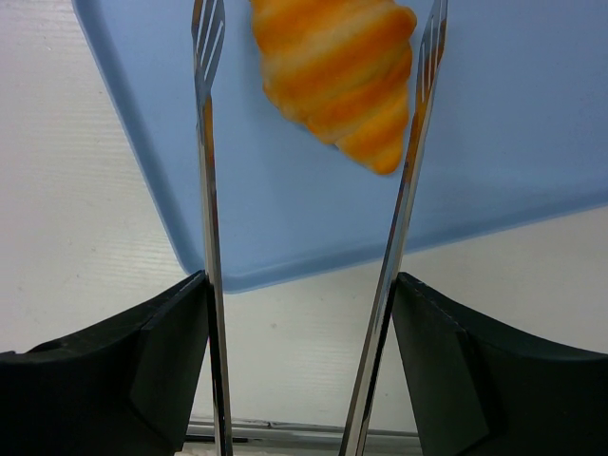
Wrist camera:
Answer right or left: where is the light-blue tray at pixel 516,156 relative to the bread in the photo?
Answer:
right
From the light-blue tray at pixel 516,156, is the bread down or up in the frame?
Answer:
up
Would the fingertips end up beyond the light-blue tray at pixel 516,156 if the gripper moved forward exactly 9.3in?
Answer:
Yes.
